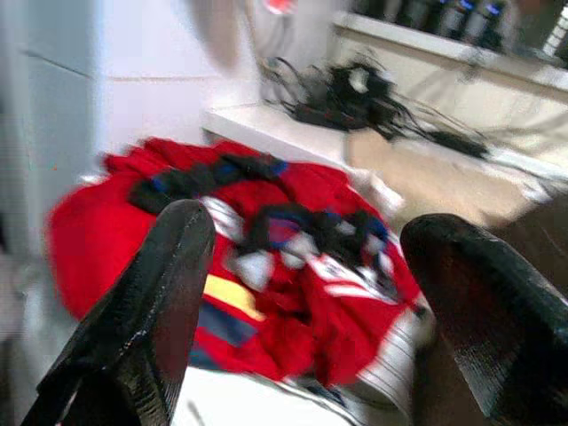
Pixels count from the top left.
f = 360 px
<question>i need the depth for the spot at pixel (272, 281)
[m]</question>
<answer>Measured from the camera, the spot at pixel (272, 281) is 0.343 metres away.</answer>
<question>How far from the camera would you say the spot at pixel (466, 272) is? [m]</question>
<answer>In this image, the depth of the spot at pixel (466, 272) is roughly 0.075 metres.</answer>
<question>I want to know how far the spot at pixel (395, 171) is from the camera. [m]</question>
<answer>The range from the camera to the spot at pixel (395, 171) is 0.590 metres.</answer>
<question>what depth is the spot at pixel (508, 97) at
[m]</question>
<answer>The spot at pixel (508, 97) appears at a camera distance of 0.878 metres.</answer>
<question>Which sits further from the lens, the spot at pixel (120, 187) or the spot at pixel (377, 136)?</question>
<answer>Out of the spot at pixel (377, 136) and the spot at pixel (120, 187), the one further from the camera is the spot at pixel (377, 136).</answer>
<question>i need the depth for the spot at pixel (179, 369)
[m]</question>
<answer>The spot at pixel (179, 369) has a depth from the camera of 0.075 metres.</answer>
